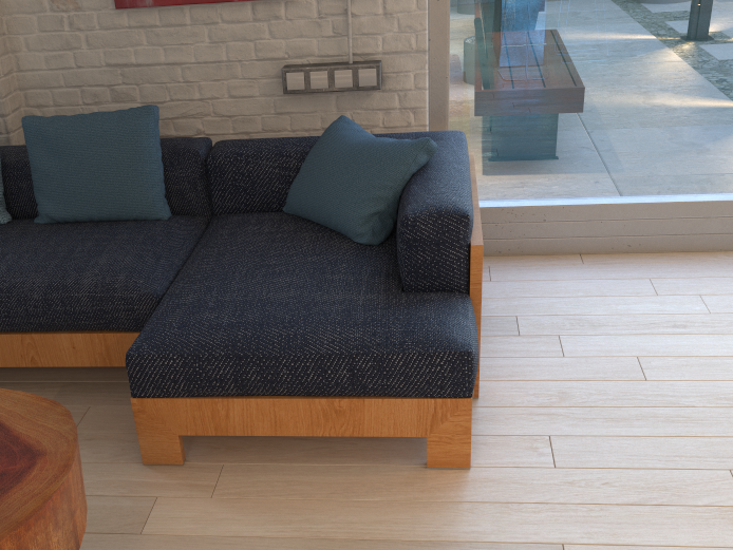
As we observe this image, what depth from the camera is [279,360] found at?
2577 millimetres

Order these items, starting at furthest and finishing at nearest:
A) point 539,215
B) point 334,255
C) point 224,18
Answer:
point 539,215, point 224,18, point 334,255

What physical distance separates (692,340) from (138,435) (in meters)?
1.99

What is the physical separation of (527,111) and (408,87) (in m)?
0.52

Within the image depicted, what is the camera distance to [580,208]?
4.14 m

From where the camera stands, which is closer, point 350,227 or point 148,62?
point 350,227

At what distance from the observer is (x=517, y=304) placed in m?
3.74

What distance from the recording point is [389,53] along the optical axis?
392 cm

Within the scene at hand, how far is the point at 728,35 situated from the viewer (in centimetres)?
391

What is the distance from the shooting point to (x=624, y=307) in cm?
367

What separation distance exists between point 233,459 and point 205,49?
6.31 ft

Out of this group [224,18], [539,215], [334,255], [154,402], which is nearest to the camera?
[154,402]

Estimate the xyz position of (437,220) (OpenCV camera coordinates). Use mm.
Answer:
(211, -159, 2843)

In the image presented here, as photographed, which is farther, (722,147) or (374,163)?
(722,147)

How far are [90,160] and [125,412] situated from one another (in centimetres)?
103

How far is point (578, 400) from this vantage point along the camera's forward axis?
119 inches

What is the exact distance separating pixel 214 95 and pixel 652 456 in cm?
236

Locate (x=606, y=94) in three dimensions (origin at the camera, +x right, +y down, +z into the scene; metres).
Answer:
(0.98, -0.72, 4.02)

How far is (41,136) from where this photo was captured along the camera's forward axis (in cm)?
356

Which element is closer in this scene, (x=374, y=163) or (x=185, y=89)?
(x=374, y=163)

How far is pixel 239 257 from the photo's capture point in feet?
10.4

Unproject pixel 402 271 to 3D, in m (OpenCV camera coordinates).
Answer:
(0.11, -0.01, 2.93)

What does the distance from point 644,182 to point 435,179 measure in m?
1.41
